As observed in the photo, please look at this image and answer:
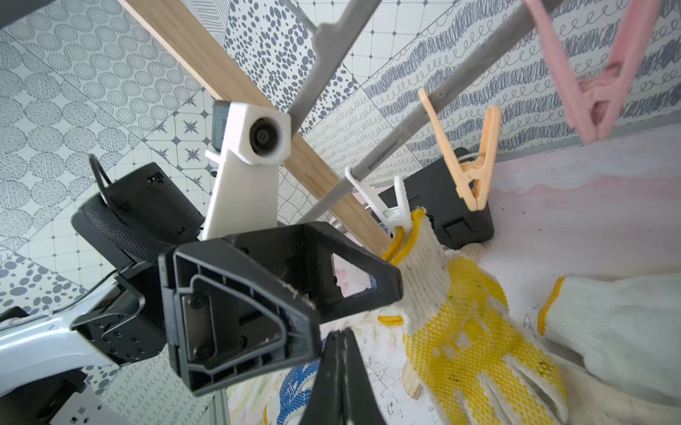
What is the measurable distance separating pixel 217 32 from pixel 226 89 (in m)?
0.688

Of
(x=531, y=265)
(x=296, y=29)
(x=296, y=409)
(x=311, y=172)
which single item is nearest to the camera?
(x=311, y=172)

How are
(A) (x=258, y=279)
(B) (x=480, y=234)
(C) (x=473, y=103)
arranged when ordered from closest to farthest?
(A) (x=258, y=279) < (B) (x=480, y=234) < (C) (x=473, y=103)

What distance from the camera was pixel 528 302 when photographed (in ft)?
0.939

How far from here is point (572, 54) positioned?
1.043 feet

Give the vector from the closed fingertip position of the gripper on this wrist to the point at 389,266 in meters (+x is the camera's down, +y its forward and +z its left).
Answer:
(-0.022, 0.028, -0.026)

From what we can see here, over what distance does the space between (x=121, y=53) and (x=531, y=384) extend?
1.028 meters

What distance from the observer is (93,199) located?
16.2cm

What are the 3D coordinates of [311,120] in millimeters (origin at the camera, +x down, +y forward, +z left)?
(-260, 758, 81)

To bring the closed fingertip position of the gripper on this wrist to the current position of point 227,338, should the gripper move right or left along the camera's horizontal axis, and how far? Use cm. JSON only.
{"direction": "left", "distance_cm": 5.3}

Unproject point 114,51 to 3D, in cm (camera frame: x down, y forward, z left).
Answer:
(-39.8, 64.9, 61.1)

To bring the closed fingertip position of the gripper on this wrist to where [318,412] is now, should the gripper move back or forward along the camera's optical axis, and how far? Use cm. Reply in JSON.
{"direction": "back", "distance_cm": 3.6}

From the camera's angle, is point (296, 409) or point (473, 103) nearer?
point (296, 409)

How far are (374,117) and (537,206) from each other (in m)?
0.385

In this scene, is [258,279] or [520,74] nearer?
[258,279]

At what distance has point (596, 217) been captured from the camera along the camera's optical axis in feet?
0.946

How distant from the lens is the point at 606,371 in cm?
19.2

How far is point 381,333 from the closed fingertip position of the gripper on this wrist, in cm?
36.5

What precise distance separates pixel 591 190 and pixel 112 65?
3.473ft

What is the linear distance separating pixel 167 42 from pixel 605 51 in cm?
48.1

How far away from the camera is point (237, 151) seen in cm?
13.6

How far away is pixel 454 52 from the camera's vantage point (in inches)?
15.42

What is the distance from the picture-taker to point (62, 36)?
0.598 meters

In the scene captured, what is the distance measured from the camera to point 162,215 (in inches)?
7.04

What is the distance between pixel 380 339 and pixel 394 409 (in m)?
0.099

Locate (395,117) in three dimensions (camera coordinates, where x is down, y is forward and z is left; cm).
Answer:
(-20.0, 56.2, -13.8)

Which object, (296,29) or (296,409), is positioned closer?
(296,409)
